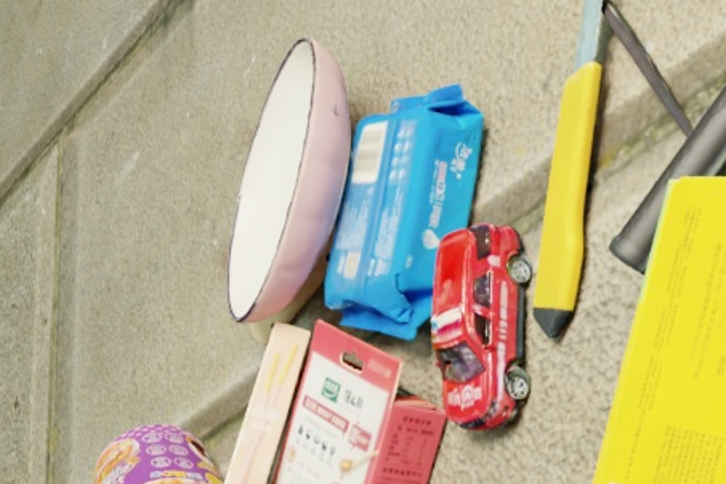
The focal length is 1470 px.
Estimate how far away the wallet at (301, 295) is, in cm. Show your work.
Edge pixels: (333, 227), (247, 329)
True span ≈ 9.5 cm
Apparent span = √((333 - 247)² + (329 - 227)²) = 133 px
Distance from the camera = focal length · true span / apparent span = 1470 · 9.5 / 133 = 105.0 cm
